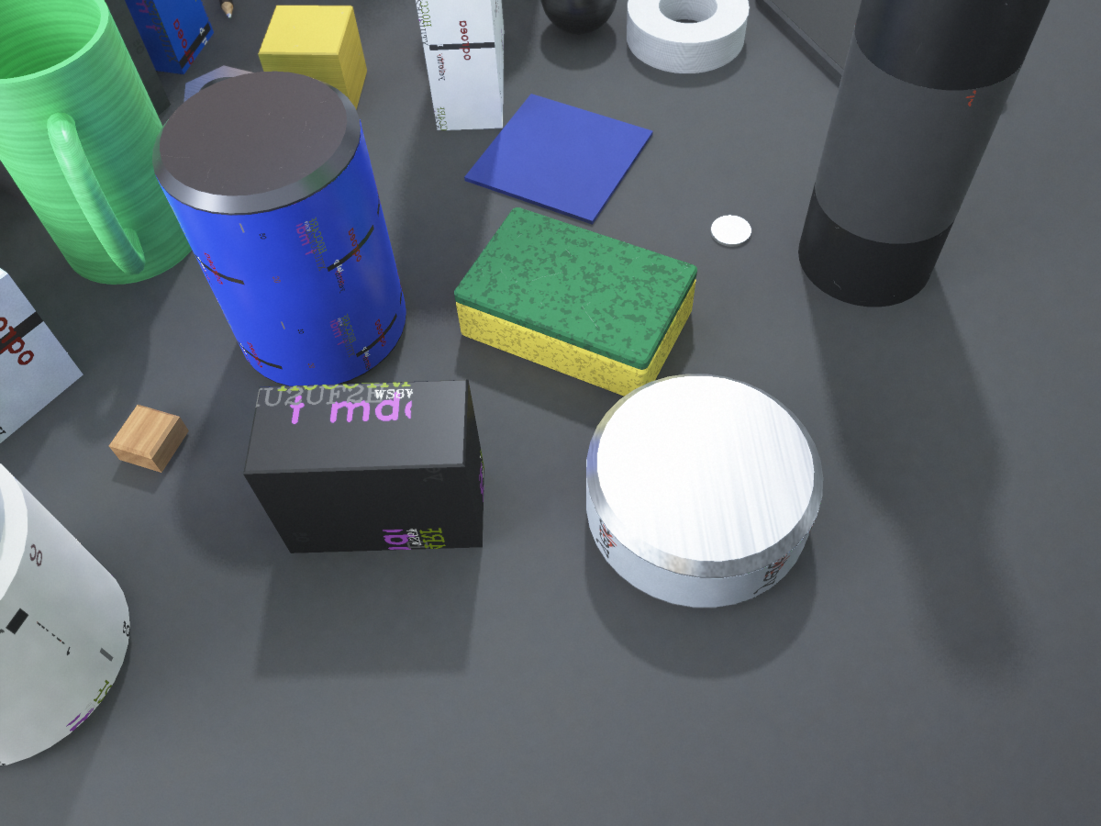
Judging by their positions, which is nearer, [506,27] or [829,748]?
[829,748]

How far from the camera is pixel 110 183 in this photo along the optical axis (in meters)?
0.405

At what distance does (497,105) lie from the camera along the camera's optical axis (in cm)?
48.8

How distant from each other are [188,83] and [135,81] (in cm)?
10.6

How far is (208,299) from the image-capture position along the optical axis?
44.2 cm

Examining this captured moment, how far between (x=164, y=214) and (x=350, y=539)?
18.6cm

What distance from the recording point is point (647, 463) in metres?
0.344

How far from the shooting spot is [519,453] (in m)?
0.390

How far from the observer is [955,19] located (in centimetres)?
31.0

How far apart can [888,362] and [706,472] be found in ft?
0.390

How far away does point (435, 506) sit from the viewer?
338mm

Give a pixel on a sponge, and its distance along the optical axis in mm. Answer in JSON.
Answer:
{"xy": [576, 301], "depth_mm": 396}

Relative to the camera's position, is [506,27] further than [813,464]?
Yes

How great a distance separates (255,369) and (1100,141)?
42.4 cm

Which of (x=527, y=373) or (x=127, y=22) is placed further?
(x=127, y=22)

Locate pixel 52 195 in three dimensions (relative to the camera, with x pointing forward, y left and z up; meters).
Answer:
(0.404, 0.209, 0.091)

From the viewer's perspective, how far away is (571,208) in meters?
0.463

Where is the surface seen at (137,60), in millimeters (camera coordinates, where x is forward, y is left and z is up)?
(489, 211, 180)

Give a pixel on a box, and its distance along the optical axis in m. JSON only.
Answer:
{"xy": [369, 465], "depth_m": 0.317}
